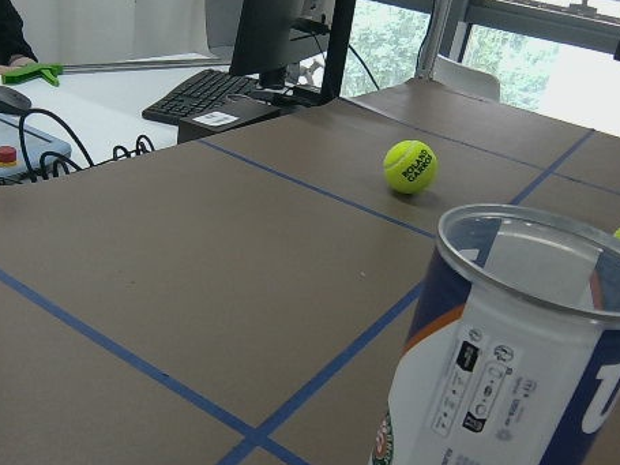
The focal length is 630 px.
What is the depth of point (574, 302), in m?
0.236
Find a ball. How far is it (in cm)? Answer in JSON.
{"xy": [410, 160], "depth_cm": 79.4}
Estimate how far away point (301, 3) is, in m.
1.233
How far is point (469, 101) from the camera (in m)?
1.350
